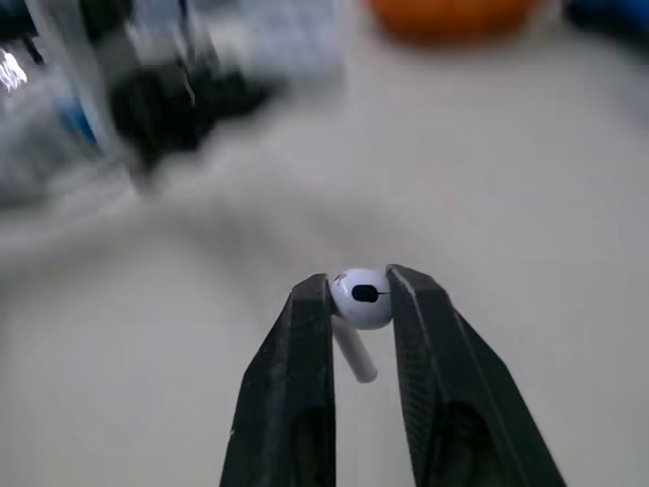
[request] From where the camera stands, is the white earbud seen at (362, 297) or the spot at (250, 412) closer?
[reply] The spot at (250, 412).
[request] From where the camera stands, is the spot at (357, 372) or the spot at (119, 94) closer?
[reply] The spot at (357, 372).
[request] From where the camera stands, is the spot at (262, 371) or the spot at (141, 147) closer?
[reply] The spot at (262, 371).
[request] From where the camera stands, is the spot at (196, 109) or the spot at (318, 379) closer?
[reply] The spot at (318, 379).
